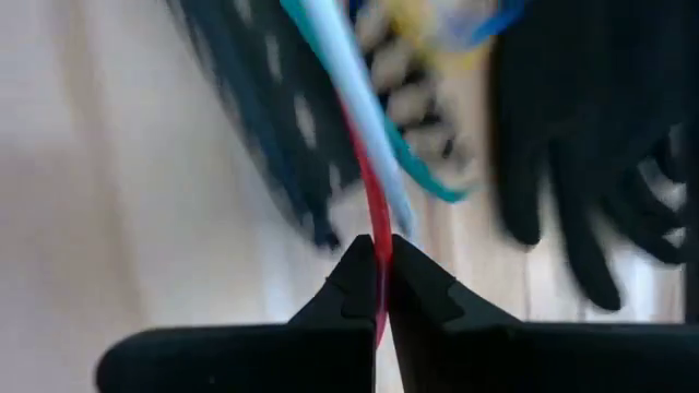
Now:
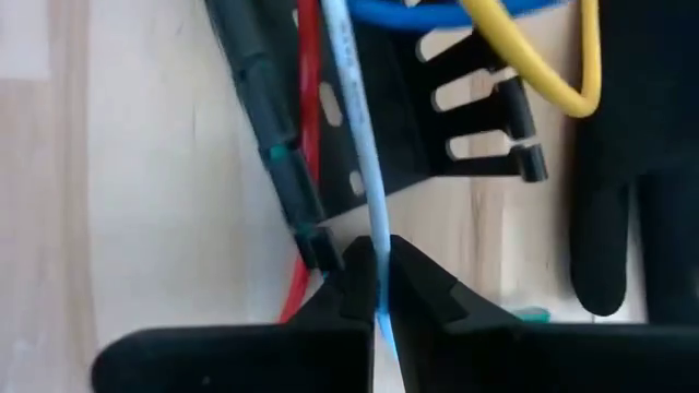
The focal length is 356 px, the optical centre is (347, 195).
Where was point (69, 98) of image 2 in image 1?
[94, 169]
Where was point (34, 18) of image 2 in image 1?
[54, 112]
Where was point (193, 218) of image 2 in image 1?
[207, 241]
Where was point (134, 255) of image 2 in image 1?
[168, 278]
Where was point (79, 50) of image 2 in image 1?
[94, 131]
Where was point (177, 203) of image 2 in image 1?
[192, 233]
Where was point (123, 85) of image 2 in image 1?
[133, 151]
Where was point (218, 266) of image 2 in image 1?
[232, 273]
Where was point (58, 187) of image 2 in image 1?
[100, 238]
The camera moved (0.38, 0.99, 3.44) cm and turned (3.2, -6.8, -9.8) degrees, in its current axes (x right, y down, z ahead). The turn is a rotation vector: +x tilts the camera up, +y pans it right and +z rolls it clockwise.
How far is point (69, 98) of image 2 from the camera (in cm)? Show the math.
In image 1: (94, 169)
Lens distortion: small
Without the rotation = (94, 169) rotated by (-3.2, 6.8, 9.8) degrees = (160, 154)
Disparity in x = 160 − 69 = 91 px
Pixels from centre = 160 − 347 = -187 px
Depth = (focal length × move right − pixels from centre × move ahead) / disparity = (356 × 0.38 − (-187) × 3.44) / 91 = (135.28 − (-643.28)) / 91 = 778.56 / 91 = 8.6 cm
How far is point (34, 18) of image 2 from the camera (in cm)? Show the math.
In image 1: (54, 112)
Lens distortion: small
Without the rotation = (54, 112) rotated by (-3.2, 6.8, 9.8) degrees = (137, 98)
Disparity in x = 137 − 34 = 103 px
Pixels from centre = 137 − 347 = -210 px
Depth = (focal length × move right − pixels from centre × move ahead) / disparity = (356 × 0.38 − (-210) × 3.44) / 103 = (135.28 − (-722.4)) / 103 = 857.68 / 103 = 8.3 cm
